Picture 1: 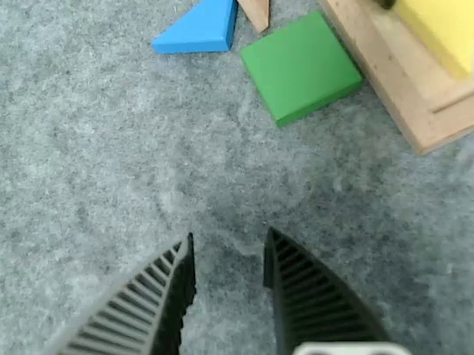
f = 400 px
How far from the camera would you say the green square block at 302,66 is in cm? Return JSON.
{"value_cm": 14.5}
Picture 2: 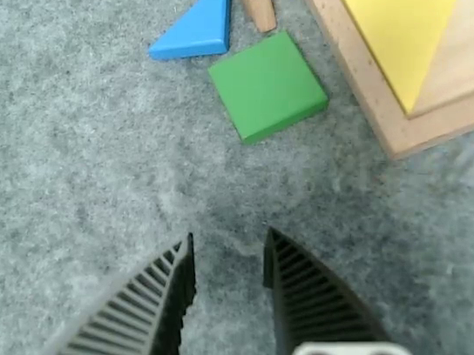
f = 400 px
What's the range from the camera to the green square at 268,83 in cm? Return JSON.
{"value_cm": 15.2}
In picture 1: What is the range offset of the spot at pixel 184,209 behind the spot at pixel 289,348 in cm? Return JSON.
{"value_cm": 7.2}
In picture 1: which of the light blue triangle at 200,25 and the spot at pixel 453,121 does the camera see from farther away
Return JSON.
{"value": "light blue triangle at 200,25"}
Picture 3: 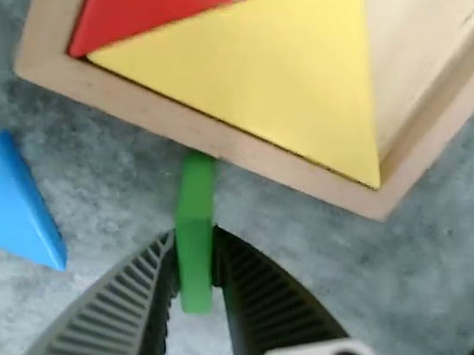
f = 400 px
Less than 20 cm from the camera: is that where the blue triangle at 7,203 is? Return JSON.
{"value": true}
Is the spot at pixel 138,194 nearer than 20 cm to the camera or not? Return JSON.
{"value": true}
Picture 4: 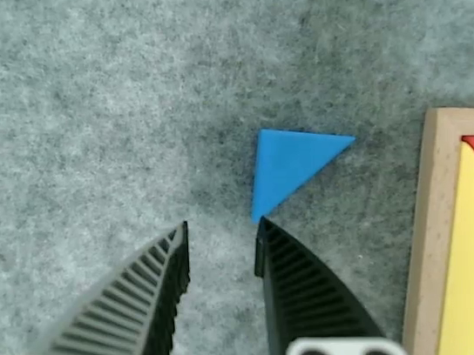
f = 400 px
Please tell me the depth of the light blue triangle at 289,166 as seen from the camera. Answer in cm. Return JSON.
{"value_cm": 13.1}
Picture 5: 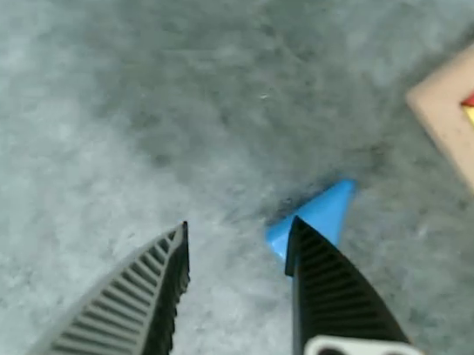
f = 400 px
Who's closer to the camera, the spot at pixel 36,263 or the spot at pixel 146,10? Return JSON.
{"value": "spot at pixel 146,10"}
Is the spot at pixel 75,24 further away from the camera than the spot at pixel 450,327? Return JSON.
{"value": false}
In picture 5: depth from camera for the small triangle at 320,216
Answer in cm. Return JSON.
{"value_cm": 15.7}
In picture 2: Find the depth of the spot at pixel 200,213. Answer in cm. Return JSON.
{"value_cm": 15.3}
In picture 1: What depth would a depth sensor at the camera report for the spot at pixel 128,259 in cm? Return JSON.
{"value_cm": 15.3}
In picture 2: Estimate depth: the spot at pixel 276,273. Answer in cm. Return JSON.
{"value_cm": 10.6}
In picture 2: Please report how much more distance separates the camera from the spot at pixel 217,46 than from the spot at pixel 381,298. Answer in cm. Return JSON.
{"value_cm": 2.6}
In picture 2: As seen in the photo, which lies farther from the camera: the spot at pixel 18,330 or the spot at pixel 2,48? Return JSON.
{"value": "spot at pixel 2,48"}
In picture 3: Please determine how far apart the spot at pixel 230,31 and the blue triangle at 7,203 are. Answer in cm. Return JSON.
{"value_cm": 7.5}
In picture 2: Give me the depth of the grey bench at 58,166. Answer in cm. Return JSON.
{"value_cm": 16.7}
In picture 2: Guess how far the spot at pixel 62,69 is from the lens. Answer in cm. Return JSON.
{"value_cm": 18.0}
